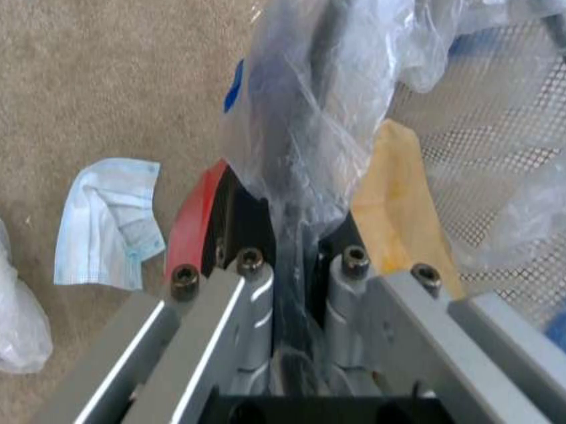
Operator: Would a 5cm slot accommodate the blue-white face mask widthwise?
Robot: No
